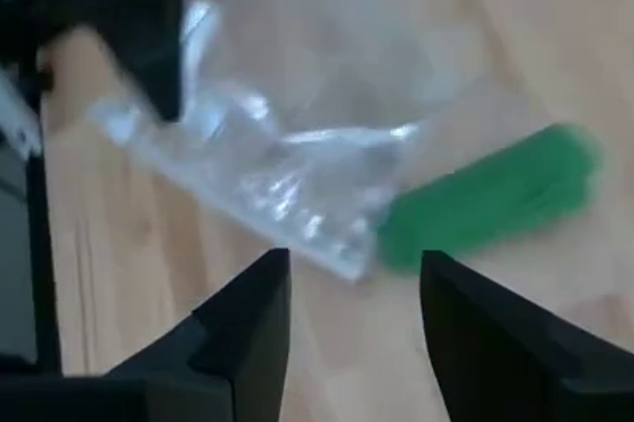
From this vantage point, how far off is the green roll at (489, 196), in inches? The camera is 11.3 inches from the green roll at (489, 196).
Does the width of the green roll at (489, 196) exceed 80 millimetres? no
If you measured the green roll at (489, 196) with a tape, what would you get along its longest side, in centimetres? Around 13.3 centimetres, longest side.
